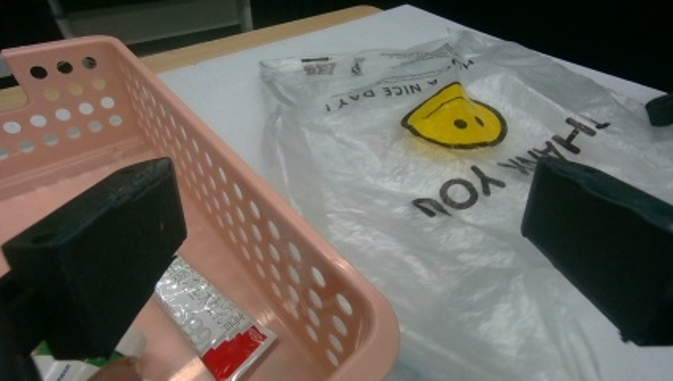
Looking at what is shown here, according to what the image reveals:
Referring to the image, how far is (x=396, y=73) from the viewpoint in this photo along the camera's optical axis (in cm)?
40.8

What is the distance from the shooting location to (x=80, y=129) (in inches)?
10.30

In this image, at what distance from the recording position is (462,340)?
18.8cm

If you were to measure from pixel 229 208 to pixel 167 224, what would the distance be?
11.1 centimetres

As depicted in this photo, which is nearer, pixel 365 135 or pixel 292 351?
pixel 292 351

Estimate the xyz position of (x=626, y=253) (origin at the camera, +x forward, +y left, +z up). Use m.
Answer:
(0.060, -0.051, -0.011)

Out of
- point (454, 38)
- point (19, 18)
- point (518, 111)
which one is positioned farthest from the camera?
point (19, 18)

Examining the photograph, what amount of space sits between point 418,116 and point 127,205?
0.309 m

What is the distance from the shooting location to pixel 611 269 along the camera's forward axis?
63mm

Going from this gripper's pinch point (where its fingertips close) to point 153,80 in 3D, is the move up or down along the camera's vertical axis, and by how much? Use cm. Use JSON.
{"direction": "up", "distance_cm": 6.2}

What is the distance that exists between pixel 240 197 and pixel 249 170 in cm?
1.8

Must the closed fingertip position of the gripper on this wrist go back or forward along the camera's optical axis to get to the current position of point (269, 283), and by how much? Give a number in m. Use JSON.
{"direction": "forward", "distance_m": 0.076}

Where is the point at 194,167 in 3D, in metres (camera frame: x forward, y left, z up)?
(0.205, 0.085, 0.014)

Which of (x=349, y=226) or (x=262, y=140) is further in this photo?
(x=262, y=140)

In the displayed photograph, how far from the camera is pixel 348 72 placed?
40.1cm

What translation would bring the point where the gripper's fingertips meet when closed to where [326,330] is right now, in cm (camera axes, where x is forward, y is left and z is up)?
(4.0, 0.9, -6.5)

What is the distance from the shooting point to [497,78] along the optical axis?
16.35 inches

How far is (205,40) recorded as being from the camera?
5.592 ft

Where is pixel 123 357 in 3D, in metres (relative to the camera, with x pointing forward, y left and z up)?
(0.152, 0.095, -0.075)

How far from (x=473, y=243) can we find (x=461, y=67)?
279mm

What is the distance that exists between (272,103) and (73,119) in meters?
0.165

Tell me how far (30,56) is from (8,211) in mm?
104

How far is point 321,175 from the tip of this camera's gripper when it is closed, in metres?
0.169

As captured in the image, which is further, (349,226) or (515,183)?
(515,183)

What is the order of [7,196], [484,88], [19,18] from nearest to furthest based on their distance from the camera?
1. [7,196]
2. [484,88]
3. [19,18]

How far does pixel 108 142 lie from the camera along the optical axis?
0.914ft

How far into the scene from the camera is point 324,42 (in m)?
0.477
